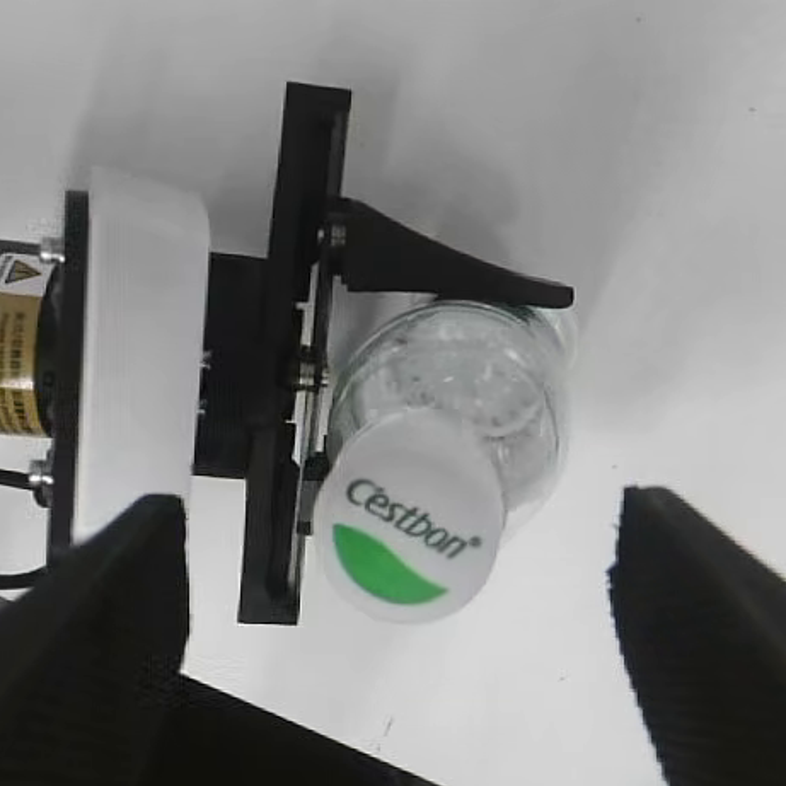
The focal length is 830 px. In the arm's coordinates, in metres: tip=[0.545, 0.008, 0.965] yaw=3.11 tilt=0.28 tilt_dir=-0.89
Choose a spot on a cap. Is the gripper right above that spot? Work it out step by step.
Cap: pixel (404, 524)
Where the gripper would land: (418, 517)
Error right in the picture ≈ -0.002 m
Error up in the picture ≈ -0.001 m
Picture right, in the arm's axes = (cos(yaw), sin(yaw)) = (cos(3.11), sin(3.11)) = (-1.000, 0.032)
Picture up, in the arm's axes = (-sin(yaw), cos(yaw)) = (-0.032, -1.000)
Move = error right · picture right + error up · picture up = -0.002 · (-1.000, 0.032) + (-0.001) · (-0.032, -1.000) = (0.002, 0.001) m
Goal = tip + move = (0.545, 0.008) + (0.002, 0.001) = (0.547, 0.009) m
Distance to move = √(0.002² + 0.001²) = 0.002 m
Lined up (within 0.02 m)? 0.002 < 0.02, so yes
